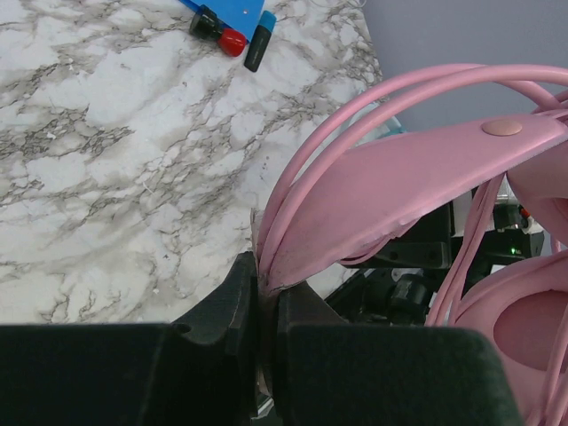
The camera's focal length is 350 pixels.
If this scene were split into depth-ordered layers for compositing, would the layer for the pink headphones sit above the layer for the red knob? yes
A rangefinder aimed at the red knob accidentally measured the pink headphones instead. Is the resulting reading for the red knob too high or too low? too low
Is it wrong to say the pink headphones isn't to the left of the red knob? no
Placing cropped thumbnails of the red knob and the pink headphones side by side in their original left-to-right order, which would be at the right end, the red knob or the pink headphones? the pink headphones
